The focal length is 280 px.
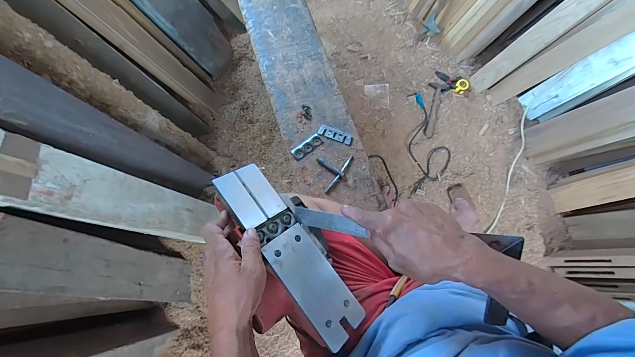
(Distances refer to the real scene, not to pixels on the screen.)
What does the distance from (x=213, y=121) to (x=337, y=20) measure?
84.6cm

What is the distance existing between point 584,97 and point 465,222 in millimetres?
1009

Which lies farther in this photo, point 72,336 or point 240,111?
point 240,111

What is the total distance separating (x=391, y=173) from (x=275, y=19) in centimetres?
79.5

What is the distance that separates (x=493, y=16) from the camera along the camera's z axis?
1.18m

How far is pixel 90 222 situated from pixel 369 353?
650 millimetres

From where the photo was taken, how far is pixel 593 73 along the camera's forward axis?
41.70 inches

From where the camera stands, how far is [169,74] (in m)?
1.03

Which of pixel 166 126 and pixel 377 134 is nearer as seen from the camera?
pixel 166 126

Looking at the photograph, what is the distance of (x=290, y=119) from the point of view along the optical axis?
0.70 m

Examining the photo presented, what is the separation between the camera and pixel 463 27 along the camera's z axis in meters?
1.30

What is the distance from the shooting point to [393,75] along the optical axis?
138.6 cm

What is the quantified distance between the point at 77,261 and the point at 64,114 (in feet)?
1.04

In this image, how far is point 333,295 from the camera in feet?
1.31

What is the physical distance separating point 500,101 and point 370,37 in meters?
0.70

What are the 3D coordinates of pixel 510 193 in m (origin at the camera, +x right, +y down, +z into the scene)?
(0.835, 0.065, 1.224)

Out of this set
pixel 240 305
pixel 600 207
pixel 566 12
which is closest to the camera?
pixel 240 305

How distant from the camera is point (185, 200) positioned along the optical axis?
0.85 meters

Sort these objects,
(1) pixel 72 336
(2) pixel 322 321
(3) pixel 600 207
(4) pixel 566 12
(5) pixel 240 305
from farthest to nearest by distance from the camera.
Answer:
(3) pixel 600 207, (4) pixel 566 12, (1) pixel 72 336, (2) pixel 322 321, (5) pixel 240 305

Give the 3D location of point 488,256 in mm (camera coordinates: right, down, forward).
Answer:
(185, 84, 305)

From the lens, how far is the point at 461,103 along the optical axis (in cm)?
132.2

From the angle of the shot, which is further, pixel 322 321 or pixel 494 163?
pixel 494 163

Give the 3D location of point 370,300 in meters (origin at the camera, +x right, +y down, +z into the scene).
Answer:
(0.089, 0.204, 0.473)
